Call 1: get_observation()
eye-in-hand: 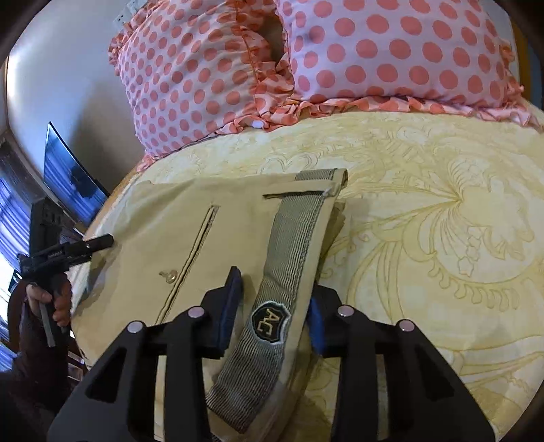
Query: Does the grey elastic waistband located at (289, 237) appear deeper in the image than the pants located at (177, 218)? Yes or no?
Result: no
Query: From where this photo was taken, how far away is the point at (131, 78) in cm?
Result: approx. 34.9 cm
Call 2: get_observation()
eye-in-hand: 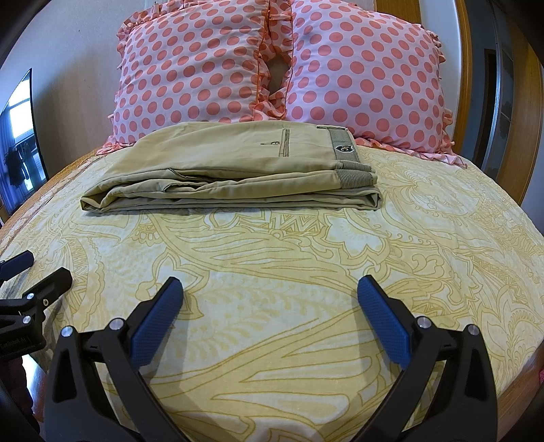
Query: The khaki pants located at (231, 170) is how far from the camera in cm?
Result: approx. 17.1 cm
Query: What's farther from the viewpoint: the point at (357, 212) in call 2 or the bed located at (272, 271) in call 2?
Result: the point at (357, 212) in call 2
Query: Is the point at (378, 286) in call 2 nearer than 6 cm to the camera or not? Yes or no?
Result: no
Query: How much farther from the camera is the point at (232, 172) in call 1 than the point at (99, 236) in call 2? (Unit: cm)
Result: 10.0 cm
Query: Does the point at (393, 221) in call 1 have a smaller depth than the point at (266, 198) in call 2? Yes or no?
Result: yes
